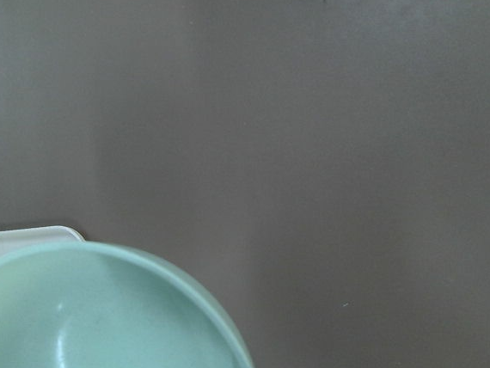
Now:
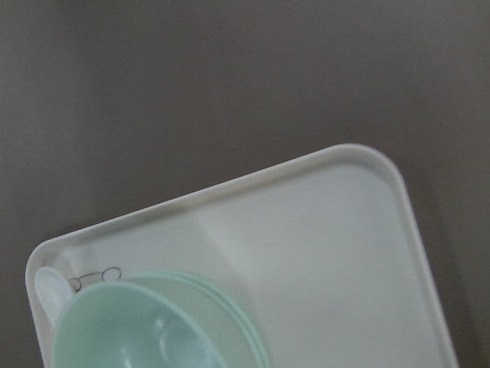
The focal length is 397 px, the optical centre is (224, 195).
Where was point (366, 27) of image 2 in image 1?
[98, 155]
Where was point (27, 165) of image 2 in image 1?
out of view
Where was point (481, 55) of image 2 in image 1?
[148, 192]
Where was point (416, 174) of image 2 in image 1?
hidden
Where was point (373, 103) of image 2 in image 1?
[93, 204]
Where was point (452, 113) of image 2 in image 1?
[129, 222]
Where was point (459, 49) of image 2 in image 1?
[138, 184]
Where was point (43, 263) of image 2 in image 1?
out of view
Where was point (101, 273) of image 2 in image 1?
out of view
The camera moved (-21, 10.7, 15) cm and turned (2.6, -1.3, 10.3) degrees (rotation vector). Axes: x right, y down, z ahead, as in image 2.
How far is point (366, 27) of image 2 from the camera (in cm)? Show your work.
Match in image 1: (98, 155)
Lens distortion: small
Corrected for the turn = (98, 155) rotated by (-2.6, 1.3, -10.3) degrees = (105, 195)
Shift in x = 105 - 366 = -261 px
Pixels from centre = 105 - 224 = -119 px
Depth = (focal length × move right - pixels from centre × move ahead) / shift = (397 × (-21) - (-119) × 15) / (-261) = (-8337 - (-1785)) / (-261) = -6552 / (-261) = 25.1 cm
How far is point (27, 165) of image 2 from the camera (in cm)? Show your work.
Match in image 1: out of view, so can't triangulate
Depth ≈ 35.0 cm
